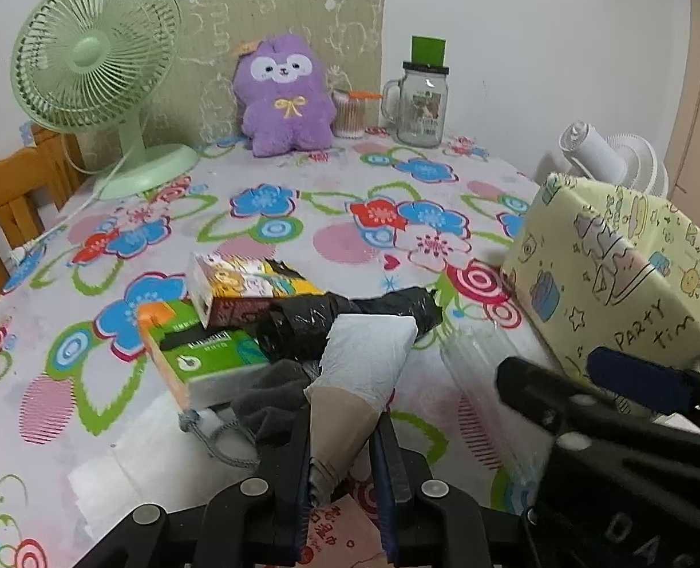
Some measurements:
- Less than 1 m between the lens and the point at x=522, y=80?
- Yes.
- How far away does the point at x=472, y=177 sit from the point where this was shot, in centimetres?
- Approximately 44.9 cm.
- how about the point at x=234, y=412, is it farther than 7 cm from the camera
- Yes.
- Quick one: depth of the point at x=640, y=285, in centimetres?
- Approximately 13.2 cm.
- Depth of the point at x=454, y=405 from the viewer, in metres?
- Approximately 0.183 m.
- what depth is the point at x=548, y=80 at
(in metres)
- Approximately 0.634 m.
